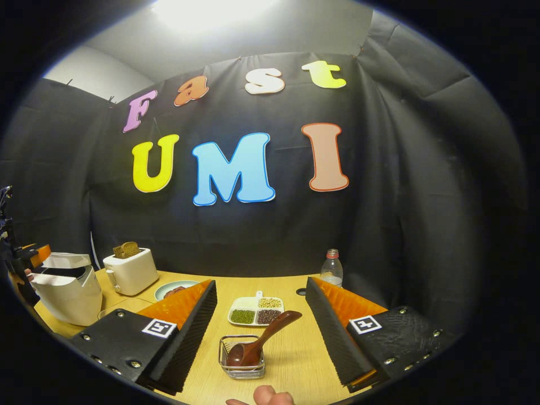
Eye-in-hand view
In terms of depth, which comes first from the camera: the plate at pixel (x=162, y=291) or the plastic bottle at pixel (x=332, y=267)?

The plastic bottle.

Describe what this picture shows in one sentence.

A two-jawed gripper reaches over a wooden table holding a wire basket with a brown spoon, a sectioned white dish, a toaster and a bottle, with colorful letters on a black curtain behind.

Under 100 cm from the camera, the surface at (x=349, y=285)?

Yep.

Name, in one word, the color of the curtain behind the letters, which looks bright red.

Black

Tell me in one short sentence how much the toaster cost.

I can't tell the toaster's price from the photo.

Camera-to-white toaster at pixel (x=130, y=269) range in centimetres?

46.2 cm.

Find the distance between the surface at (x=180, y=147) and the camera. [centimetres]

73.4 cm.

